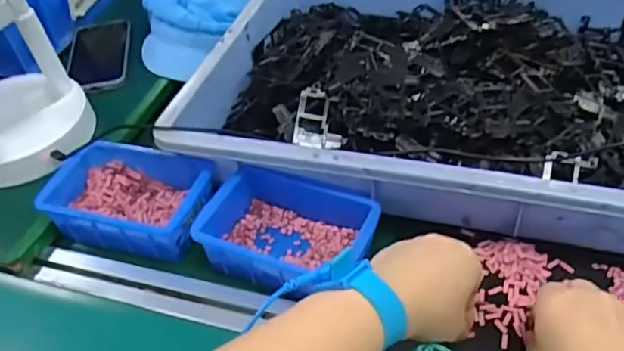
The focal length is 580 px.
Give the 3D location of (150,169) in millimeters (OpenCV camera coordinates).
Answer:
(-163, -6, 594)

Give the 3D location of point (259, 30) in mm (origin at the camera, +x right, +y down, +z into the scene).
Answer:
(-61, -167, 687)

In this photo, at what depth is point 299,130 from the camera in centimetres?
55.7

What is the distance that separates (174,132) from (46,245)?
165mm

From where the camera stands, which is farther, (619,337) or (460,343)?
(460,343)

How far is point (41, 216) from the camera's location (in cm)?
56.6

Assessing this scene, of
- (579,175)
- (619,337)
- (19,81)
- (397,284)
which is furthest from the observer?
(19,81)

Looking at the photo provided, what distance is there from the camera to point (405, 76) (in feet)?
1.897

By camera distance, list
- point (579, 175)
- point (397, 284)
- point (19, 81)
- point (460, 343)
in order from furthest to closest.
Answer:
point (19, 81) > point (579, 175) > point (460, 343) > point (397, 284)

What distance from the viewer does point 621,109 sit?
57.7cm

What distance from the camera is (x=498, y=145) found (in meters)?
0.521

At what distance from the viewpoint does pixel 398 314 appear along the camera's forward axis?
13.18 inches

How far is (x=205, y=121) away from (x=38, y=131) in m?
0.175

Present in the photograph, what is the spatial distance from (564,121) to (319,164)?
0.755 ft

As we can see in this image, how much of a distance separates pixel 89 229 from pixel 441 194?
1.059 feet

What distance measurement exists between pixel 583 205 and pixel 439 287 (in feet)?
0.466

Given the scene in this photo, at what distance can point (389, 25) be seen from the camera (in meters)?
0.724

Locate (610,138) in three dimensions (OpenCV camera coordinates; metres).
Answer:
(0.286, -0.035, 0.546)

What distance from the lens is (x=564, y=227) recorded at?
48.4 centimetres

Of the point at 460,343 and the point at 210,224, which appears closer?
the point at 460,343

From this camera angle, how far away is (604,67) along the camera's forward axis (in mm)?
595

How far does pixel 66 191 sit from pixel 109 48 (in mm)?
340

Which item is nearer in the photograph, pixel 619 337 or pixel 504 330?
pixel 619 337
